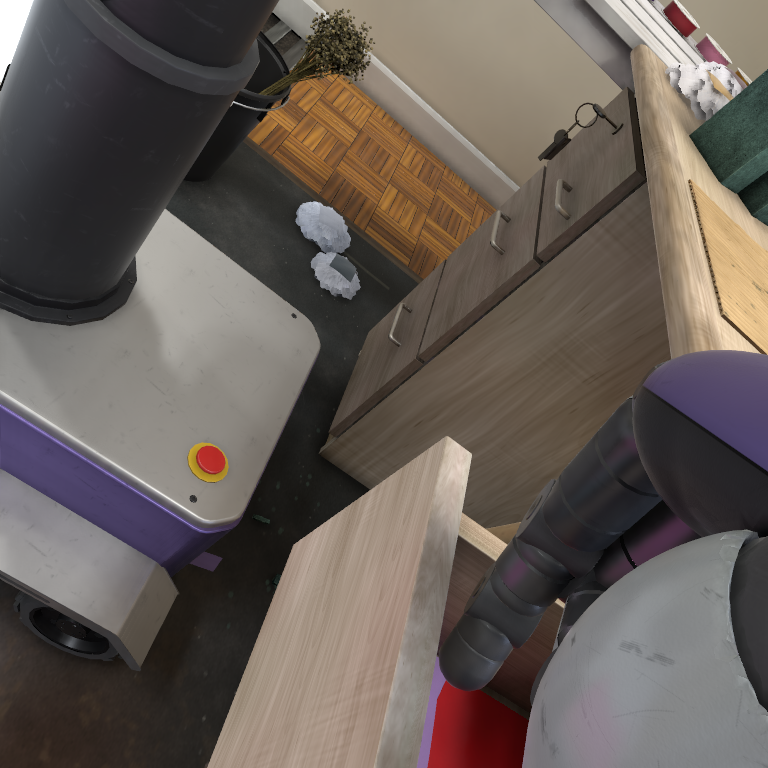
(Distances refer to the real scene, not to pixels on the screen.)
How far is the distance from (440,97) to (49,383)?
172.2 cm

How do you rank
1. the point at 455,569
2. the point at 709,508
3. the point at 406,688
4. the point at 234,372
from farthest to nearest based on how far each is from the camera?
the point at 234,372
the point at 455,569
the point at 406,688
the point at 709,508

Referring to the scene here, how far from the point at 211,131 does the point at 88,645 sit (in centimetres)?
59.1

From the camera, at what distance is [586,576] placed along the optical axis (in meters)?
0.259

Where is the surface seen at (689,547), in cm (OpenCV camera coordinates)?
(5.6, 3.0, 12.9)

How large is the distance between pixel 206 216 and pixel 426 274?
61.3 cm

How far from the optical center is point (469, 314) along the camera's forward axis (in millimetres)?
987

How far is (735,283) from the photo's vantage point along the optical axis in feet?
2.009

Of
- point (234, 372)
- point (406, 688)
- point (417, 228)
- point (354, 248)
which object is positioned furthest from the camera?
point (417, 228)

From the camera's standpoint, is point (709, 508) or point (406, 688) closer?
point (709, 508)

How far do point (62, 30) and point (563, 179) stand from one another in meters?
0.689

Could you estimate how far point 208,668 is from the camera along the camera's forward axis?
92.8 cm

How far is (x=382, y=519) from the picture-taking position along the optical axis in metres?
0.341

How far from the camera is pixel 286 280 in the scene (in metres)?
1.443

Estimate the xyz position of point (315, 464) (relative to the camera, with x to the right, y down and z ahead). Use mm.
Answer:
(-120, 141, 1230)

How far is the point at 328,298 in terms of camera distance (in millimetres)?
1497

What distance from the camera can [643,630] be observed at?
0.122 metres

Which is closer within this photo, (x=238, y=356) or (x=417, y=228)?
(x=238, y=356)

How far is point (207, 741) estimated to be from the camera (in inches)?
34.63

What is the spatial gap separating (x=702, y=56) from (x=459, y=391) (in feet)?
2.910

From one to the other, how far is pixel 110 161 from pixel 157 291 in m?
0.261

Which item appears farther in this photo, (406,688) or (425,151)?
(425,151)

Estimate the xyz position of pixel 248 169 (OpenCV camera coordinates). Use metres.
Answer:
(-0.301, -0.477, 1.563)
